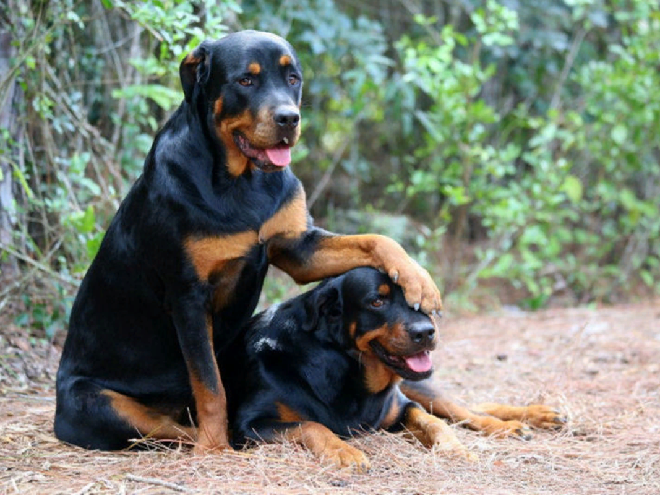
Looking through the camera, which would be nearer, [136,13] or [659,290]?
[136,13]

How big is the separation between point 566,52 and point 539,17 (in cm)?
72

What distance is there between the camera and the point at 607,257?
9.61 meters

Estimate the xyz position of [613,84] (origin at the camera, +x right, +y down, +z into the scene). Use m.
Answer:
(2.65, -1.52, 8.20)

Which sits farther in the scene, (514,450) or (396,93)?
(396,93)

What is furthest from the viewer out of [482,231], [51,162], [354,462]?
[482,231]

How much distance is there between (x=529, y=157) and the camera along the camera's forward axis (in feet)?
26.3

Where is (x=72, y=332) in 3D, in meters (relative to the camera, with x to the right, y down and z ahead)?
(-1.22, 0.40, 4.19)

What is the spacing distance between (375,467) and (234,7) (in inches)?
111

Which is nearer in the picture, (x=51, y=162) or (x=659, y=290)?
(x=51, y=162)

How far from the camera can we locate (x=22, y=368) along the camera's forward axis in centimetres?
517

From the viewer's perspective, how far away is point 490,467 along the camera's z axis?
3.66 metres

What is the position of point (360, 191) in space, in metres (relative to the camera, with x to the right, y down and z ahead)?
(0.36, -0.66, 10.33)

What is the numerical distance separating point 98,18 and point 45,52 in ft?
3.28

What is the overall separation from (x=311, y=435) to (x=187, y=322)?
0.71m

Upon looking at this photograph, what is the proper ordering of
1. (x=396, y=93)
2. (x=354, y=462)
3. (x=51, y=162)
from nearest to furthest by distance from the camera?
(x=354, y=462) < (x=51, y=162) < (x=396, y=93)

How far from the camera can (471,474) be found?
353 centimetres

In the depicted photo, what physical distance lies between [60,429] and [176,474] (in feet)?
2.65

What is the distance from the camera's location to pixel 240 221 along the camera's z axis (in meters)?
3.71

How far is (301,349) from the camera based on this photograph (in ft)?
13.6

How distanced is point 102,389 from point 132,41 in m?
3.33

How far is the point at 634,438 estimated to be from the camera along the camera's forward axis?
165 inches

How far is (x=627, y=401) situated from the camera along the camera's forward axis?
16.4 feet
